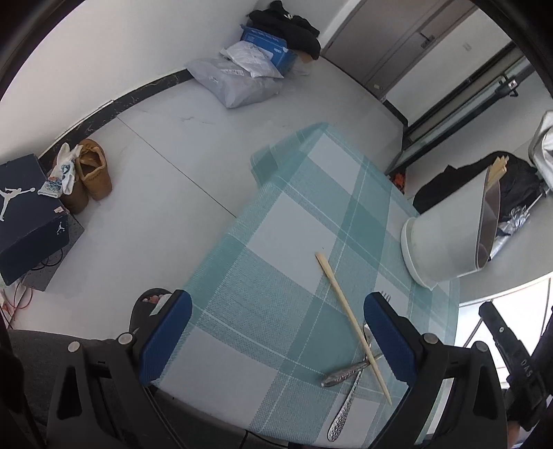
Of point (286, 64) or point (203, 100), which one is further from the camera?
point (286, 64)

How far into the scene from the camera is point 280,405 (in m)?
0.13

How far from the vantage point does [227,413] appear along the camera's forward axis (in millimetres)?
112

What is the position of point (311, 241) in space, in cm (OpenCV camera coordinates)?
(3.3, 0.6, 19.7)

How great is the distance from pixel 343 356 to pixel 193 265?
1.532 ft

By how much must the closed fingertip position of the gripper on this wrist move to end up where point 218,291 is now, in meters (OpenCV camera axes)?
(-0.041, 0.005, 0.015)

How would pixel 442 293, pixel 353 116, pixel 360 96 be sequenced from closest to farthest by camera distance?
1. pixel 442 293
2. pixel 353 116
3. pixel 360 96

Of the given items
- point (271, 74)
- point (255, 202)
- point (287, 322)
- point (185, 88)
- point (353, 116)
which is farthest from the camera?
point (353, 116)

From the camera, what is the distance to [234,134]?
0.75 meters

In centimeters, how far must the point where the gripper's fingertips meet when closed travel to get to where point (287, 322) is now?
4.6

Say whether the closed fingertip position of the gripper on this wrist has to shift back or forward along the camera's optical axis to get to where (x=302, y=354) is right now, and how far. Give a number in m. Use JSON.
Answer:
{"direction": "forward", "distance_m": 0.023}

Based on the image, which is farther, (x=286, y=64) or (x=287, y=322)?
(x=286, y=64)

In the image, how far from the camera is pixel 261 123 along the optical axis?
83.2 centimetres

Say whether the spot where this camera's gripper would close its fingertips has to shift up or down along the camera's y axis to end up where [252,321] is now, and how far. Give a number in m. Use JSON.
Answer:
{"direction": "down", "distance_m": 0.028}

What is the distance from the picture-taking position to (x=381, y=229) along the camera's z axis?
25.6 cm

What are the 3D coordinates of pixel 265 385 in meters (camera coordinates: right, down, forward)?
(-0.008, 0.114, 0.132)

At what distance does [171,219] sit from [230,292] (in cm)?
48.7

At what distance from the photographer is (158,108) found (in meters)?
0.65

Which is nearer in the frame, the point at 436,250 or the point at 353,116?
the point at 436,250

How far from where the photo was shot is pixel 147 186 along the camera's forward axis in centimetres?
54.7

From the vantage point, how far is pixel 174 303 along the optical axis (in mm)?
87

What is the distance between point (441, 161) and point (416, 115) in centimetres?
138.6

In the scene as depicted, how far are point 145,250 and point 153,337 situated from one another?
20.64 inches

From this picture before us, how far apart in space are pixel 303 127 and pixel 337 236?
0.91m

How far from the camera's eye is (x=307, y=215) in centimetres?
20.6

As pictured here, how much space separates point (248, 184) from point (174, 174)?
24.7 cm

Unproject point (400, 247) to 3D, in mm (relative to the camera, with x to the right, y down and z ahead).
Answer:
(175, 16, 263)
